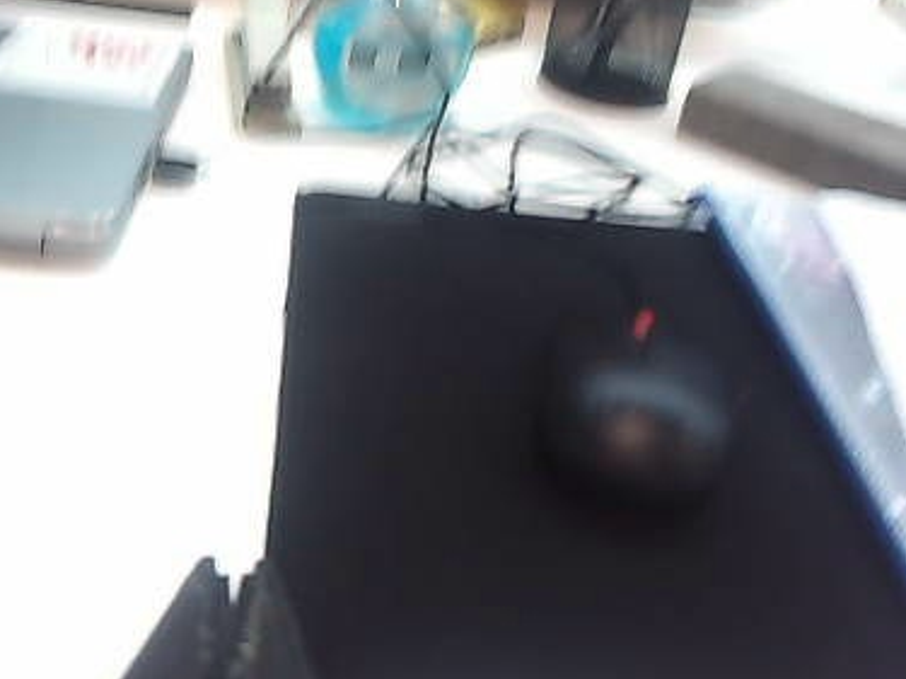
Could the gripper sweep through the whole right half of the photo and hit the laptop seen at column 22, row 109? No
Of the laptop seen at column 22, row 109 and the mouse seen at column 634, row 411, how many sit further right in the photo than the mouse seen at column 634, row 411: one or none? None
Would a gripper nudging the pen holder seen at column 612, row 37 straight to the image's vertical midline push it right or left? Left
